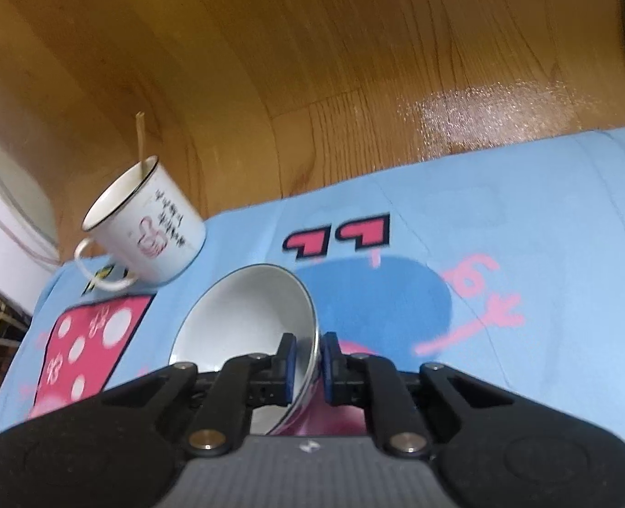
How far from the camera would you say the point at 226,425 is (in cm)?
6.0

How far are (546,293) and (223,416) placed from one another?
0.500ft

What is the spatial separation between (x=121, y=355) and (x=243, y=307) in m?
0.148

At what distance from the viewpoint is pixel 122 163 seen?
1.201 ft

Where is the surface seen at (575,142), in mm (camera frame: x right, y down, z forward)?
(201, -86, 191)

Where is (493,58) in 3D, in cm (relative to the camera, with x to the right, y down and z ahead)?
(15.1, -16.4, 22.0)

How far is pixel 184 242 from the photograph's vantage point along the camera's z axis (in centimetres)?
27.9

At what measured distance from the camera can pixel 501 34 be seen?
203mm

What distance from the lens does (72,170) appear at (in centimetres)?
38.6

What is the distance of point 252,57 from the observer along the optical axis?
260 mm

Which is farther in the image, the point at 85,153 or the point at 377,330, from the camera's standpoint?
the point at 85,153

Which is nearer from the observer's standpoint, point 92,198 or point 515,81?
point 515,81

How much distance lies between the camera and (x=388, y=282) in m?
0.184

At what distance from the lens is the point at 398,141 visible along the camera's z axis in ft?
0.861

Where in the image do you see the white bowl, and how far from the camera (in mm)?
(243, 328), 171 mm

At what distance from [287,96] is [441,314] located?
231 millimetres

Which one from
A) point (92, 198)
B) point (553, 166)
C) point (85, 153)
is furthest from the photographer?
point (92, 198)

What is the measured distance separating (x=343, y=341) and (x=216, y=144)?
0.247 metres
